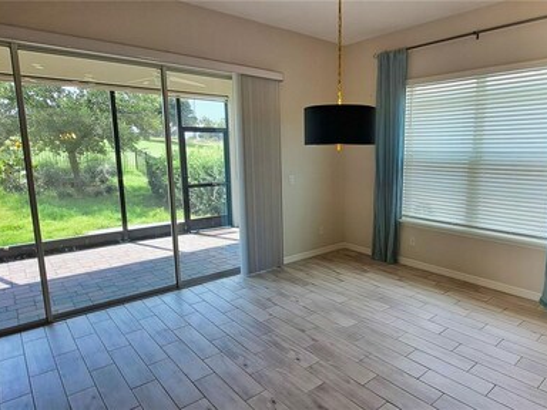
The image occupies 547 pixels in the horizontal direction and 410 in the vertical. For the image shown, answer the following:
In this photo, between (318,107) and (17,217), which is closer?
(318,107)

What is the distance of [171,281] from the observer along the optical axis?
4.35 meters

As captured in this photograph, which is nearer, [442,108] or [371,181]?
[442,108]

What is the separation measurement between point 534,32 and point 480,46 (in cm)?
53

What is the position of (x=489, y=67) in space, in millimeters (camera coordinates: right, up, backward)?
(2257, 1441, -3338)

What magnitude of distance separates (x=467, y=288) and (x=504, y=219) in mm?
873

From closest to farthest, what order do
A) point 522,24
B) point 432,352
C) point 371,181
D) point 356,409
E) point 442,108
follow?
point 356,409, point 432,352, point 522,24, point 442,108, point 371,181

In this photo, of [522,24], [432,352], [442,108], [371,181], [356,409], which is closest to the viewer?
[356,409]

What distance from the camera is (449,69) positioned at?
3.73 meters

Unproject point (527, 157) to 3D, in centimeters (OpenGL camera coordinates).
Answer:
(256, 48, -315)

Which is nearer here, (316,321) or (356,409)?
(356,409)

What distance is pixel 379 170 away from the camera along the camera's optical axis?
4.56 meters

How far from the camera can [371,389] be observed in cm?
225

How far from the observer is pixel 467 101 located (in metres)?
3.59

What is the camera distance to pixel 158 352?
296 centimetres

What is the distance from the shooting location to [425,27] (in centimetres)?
391

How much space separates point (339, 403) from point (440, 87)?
11.4 ft

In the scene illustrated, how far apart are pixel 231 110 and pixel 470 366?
3.87 metres

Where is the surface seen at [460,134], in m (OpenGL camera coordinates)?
(2.15, 0.81, -3.71)

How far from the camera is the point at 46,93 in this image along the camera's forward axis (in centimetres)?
396

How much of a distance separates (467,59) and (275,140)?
2.42 metres

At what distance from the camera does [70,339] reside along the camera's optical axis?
3295 mm

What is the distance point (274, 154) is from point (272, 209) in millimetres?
716
